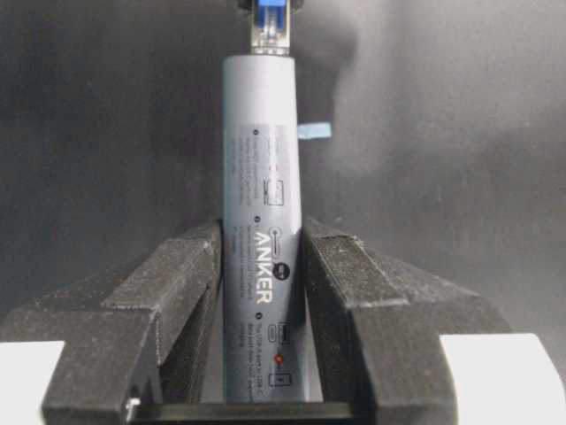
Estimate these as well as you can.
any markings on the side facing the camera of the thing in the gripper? White brand lettering, small dark text and line icons
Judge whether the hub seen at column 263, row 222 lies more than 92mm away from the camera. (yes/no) yes
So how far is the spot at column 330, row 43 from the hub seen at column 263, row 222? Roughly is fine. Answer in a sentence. Going straight from the spot at column 330, row 43 to the hub seen at column 263, row 222 covers 88mm.
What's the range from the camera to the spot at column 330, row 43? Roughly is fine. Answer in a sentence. From where the picture was taken, the spot at column 330, row 43 is about 199mm away.
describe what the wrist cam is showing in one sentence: A gripper with dark padded fingers is holding a slim silver-grey device with a printed label, with a plug at its top end, above a dark surface.
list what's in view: gripper fingers, grey Anker device, plug with blue part, small light-blue tab, dark surface
